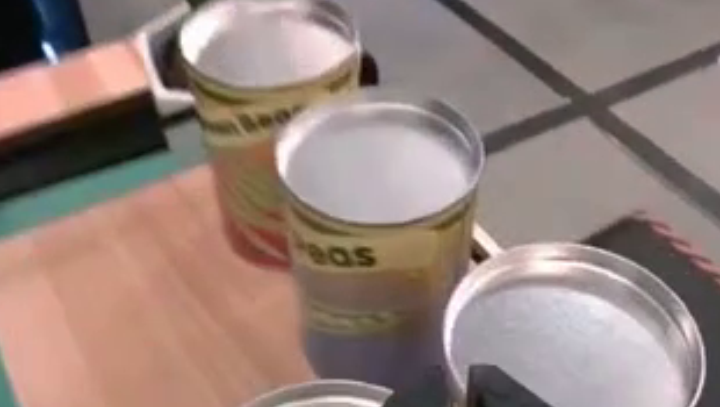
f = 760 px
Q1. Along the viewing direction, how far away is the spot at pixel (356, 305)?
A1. 25.4 centimeters

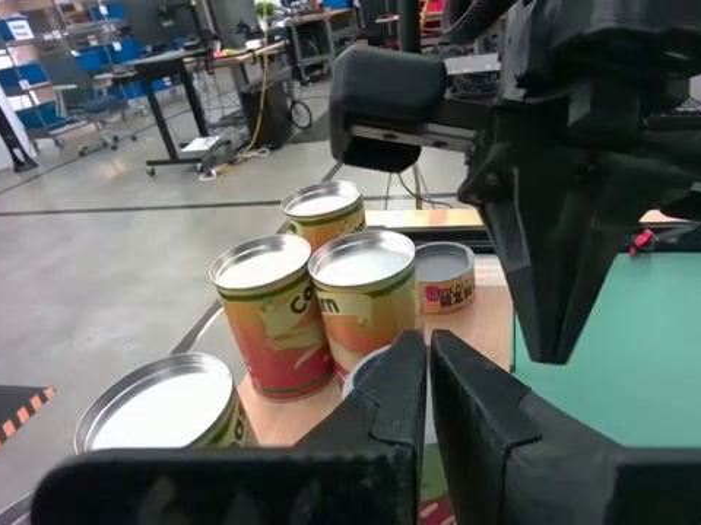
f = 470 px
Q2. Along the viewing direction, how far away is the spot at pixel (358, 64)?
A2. 15.7 centimeters

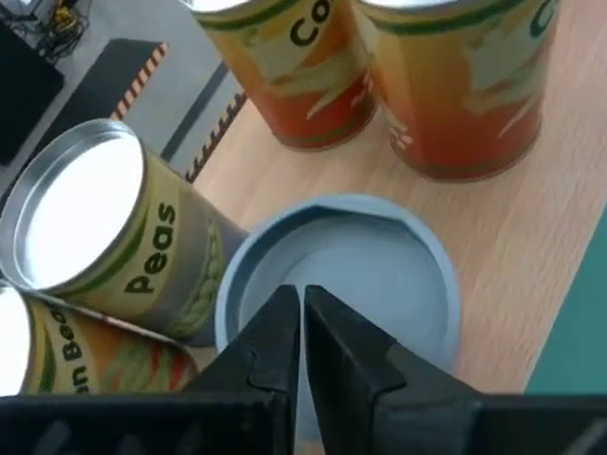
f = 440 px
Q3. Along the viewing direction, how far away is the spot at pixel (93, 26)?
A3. 240.5 centimeters

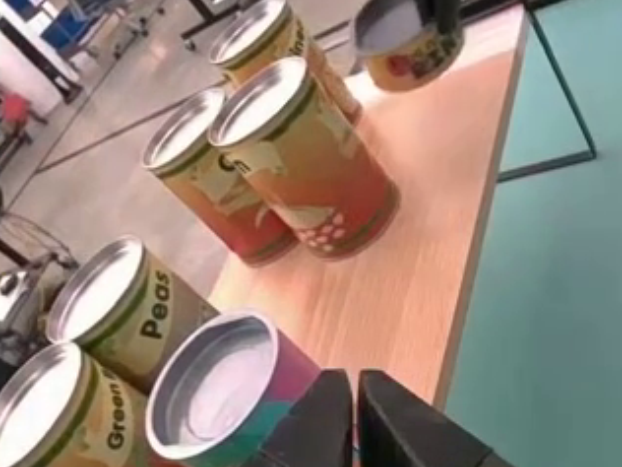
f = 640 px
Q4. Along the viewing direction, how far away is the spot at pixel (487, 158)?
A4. 36.4 centimeters

